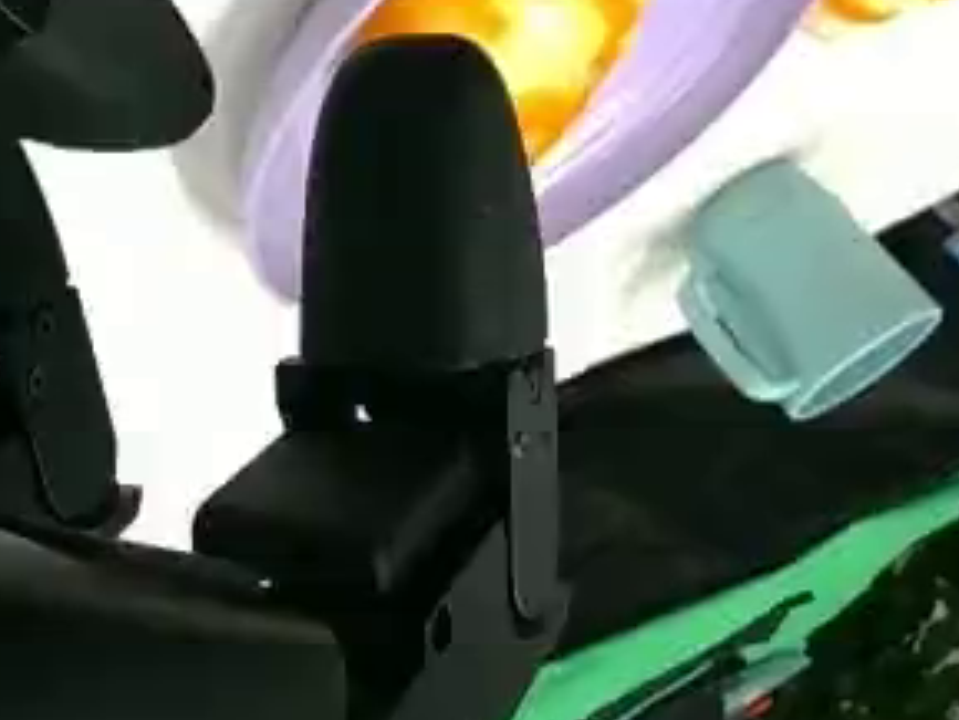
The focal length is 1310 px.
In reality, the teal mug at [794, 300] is 10.8 cm wide.
